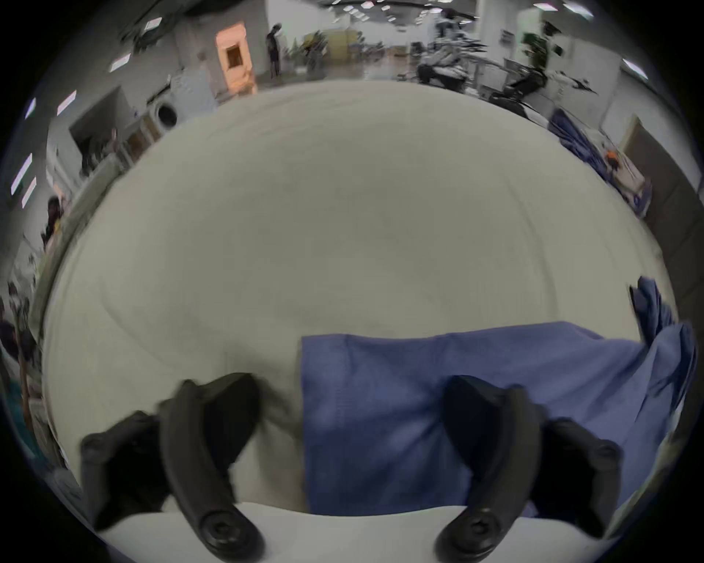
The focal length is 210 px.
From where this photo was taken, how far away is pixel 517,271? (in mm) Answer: 112 millimeters
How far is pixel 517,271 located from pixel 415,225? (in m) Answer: 0.078 meters
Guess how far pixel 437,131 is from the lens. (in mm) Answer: 203 millimeters
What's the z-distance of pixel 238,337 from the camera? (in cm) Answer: 9.9 centimeters
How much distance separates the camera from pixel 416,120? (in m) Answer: 0.219 meters
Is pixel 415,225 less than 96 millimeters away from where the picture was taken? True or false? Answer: False
